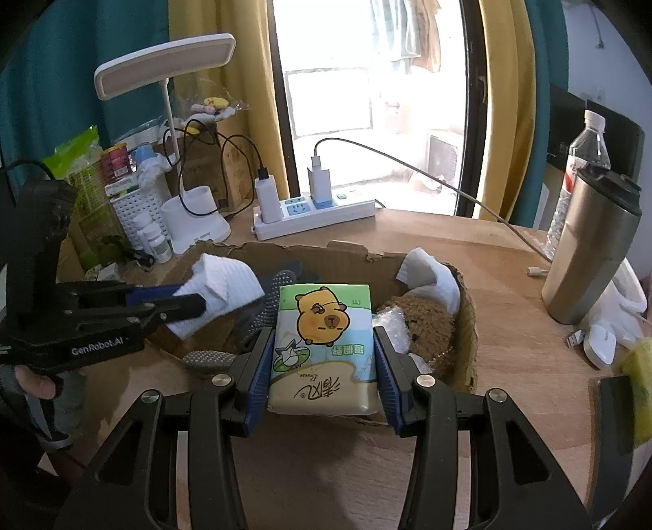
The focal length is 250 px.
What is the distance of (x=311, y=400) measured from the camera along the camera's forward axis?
0.09m

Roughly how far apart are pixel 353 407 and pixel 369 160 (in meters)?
2.23

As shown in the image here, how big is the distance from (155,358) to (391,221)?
0.37 metres

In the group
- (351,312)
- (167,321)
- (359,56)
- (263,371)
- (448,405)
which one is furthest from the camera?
(359,56)

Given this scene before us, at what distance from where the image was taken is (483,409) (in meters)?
0.06

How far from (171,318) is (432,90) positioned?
1.64 m

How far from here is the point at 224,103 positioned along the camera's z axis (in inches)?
15.26

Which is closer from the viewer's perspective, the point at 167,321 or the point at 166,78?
the point at 167,321

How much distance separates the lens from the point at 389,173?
6.876ft

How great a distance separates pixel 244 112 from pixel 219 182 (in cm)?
16.4

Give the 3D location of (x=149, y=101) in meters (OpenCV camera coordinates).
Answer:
(-0.432, -0.414, 0.413)

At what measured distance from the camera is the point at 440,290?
6.37 inches

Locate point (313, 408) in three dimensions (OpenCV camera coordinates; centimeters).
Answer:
(-0.3, 5.8, 9.0)

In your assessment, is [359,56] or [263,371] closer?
[263,371]

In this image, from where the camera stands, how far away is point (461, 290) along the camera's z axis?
0.538 feet

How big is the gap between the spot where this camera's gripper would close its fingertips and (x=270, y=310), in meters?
0.07

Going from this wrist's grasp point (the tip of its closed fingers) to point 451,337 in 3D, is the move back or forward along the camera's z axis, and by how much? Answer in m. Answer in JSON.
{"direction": "forward", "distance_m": 0.022}

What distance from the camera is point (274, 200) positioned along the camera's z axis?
1.087 feet

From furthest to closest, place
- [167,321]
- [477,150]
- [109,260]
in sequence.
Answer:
[477,150] > [109,260] > [167,321]

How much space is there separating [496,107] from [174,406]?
0.93 metres

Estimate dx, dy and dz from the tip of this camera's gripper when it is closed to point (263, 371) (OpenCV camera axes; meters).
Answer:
(-0.024, 0.005, -0.038)

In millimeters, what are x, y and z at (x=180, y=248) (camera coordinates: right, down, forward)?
(-223, -28, 351)

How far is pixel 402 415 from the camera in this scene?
6.7 centimetres

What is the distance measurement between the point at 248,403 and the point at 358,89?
208.8 cm

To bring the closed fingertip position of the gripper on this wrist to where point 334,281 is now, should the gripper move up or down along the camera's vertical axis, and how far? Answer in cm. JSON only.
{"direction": "up", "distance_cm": 2.4}

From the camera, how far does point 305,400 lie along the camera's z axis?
0.301ft

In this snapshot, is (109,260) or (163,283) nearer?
(163,283)
